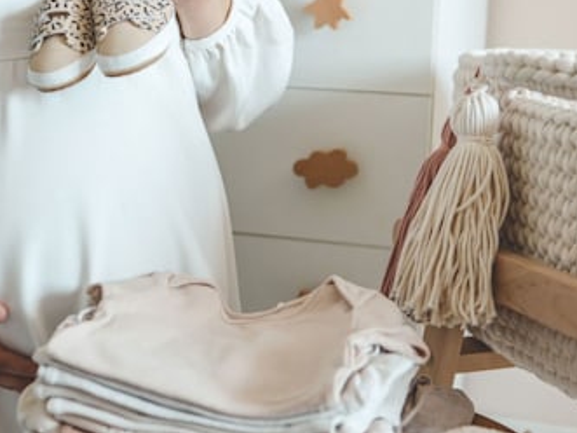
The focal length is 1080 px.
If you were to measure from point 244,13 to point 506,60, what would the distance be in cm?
25

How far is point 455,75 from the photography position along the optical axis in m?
1.05

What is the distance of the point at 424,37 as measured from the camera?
125cm

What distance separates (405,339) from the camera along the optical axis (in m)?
0.77

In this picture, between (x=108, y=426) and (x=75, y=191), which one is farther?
(x=75, y=191)

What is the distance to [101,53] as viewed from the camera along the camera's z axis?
2.78 feet

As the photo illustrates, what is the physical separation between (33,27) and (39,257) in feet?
0.64

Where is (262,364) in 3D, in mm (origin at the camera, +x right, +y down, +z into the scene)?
(-18, 103, 754)

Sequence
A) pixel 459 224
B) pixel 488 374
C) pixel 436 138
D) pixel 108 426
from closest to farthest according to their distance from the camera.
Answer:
pixel 108 426, pixel 459 224, pixel 436 138, pixel 488 374

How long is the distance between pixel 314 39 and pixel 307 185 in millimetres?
174

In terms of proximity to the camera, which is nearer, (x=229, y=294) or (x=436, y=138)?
(x=229, y=294)

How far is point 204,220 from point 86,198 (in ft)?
0.41

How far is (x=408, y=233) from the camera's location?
37.6 inches

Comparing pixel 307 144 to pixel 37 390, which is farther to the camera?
pixel 307 144

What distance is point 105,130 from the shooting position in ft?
3.09

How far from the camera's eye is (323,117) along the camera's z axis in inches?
51.4

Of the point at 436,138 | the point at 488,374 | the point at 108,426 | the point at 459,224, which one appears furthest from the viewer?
the point at 488,374

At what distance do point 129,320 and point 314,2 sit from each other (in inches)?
23.2

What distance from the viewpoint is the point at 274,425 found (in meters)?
0.69

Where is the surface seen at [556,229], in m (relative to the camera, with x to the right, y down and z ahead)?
(0.22, 0.01, 0.88)

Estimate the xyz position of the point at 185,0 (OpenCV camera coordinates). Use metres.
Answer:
(-0.09, -0.19, 0.97)

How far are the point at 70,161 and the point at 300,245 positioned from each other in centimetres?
46

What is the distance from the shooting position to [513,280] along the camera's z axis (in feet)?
2.95
